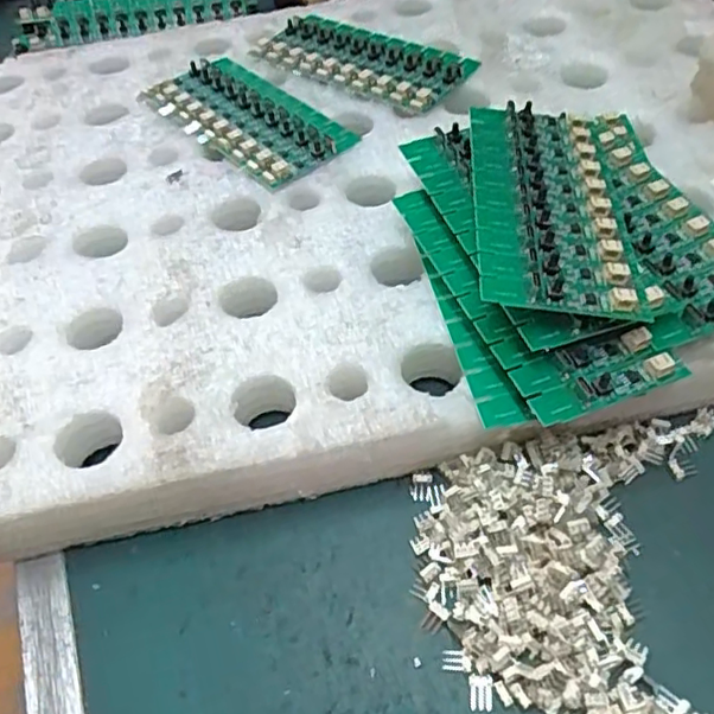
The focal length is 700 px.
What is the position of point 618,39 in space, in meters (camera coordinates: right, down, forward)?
(0.158, -0.192, 0.424)

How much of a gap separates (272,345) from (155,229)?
0.105 meters

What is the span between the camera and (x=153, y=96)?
42.6cm

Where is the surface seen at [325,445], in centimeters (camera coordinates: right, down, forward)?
(-1.2, 3.4, 26.6)

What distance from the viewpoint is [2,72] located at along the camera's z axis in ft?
1.552

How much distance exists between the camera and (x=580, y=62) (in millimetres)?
416

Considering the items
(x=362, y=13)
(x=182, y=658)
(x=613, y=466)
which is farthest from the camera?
(x=362, y=13)

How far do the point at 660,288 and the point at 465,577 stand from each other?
0.133m

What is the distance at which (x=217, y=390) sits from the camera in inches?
11.25

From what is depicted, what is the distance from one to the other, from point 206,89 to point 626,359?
30.5cm

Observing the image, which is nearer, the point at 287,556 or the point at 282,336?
the point at 287,556

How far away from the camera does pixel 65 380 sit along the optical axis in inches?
11.60

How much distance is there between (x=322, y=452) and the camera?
0.265 m

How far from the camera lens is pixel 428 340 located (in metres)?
0.294

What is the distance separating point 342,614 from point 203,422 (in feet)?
0.295

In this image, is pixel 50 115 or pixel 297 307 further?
pixel 50 115

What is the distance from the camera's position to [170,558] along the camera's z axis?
0.917ft

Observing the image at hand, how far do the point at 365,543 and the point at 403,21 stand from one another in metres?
0.363

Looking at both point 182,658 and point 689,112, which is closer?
point 182,658

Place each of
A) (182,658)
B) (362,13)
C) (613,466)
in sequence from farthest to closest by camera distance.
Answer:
(362,13) → (613,466) → (182,658)

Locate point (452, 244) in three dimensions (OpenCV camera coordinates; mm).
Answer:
(42, -49, 308)

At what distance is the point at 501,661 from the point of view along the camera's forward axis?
0.236 m
